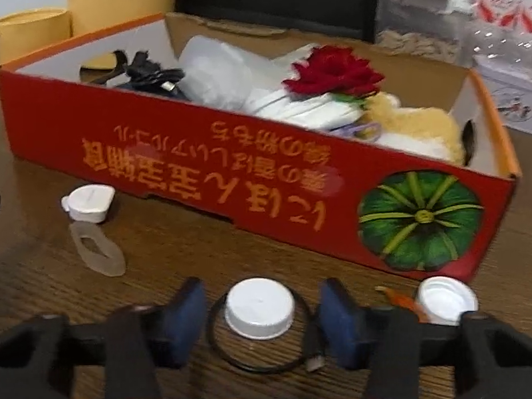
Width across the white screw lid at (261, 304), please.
0.029 m

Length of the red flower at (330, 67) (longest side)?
0.049 m

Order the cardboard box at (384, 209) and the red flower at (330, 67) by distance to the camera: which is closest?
The cardboard box

